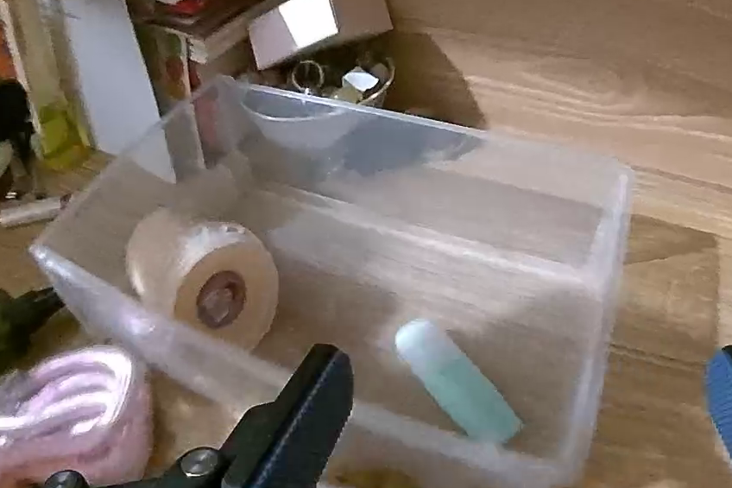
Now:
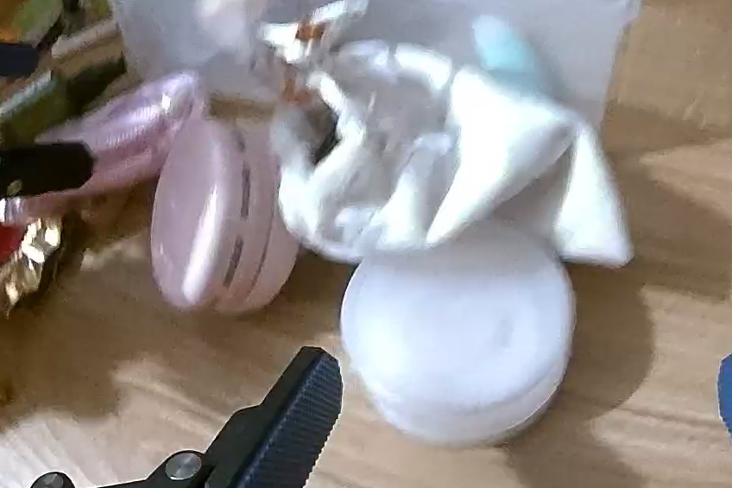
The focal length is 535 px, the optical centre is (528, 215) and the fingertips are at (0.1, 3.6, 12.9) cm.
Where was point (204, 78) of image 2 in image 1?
[140, 347]
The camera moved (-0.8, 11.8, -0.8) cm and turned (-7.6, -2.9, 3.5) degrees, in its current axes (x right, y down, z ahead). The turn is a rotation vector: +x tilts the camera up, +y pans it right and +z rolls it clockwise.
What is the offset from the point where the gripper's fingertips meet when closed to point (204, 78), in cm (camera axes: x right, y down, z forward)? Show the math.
Same point in image 1: (140, 347)
Lens distortion: too large to triangulate
Depth by eye ≈ 23.2 cm
Right of the camera ≈ -16.7 cm
Down from the camera ≈ -7.1 cm
From the fingertips = (right, down, depth) − fingertips = (-16.7, -7.1, 23.2) − (0.1, 3.6, 12.9) = (-16.8, -10.7, 10.3) cm
Between the fingers? no
